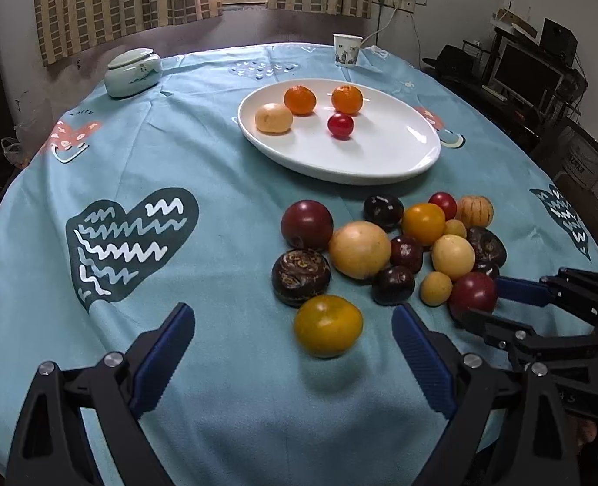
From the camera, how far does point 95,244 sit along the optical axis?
7.72 inches

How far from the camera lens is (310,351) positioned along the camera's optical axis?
0.150m

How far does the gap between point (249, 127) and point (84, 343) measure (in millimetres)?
277

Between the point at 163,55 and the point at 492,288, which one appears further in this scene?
the point at 163,55

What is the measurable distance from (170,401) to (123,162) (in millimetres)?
278

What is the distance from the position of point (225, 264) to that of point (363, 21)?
134.9cm

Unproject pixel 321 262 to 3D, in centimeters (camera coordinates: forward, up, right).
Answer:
(18.4, -1.3, 1.5)

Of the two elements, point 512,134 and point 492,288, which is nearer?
point 492,288

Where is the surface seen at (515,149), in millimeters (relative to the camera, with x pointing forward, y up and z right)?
(366, 173, 421)

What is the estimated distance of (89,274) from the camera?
163 mm

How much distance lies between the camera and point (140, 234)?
0.677 feet

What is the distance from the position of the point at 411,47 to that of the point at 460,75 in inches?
12.64

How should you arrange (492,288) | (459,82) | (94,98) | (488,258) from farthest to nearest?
1. (459,82)
2. (94,98)
3. (488,258)
4. (492,288)

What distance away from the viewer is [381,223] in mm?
220

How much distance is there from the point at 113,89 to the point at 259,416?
1.982ft

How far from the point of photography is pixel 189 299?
0.177 m

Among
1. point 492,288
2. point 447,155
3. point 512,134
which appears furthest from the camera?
point 512,134

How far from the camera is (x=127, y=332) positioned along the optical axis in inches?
5.90

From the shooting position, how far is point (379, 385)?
146mm

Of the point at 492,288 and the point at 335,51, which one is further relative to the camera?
the point at 335,51

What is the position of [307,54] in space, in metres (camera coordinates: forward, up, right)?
(0.575, 0.492, 0.026)

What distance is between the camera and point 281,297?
17.4 centimetres

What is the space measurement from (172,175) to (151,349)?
230 mm
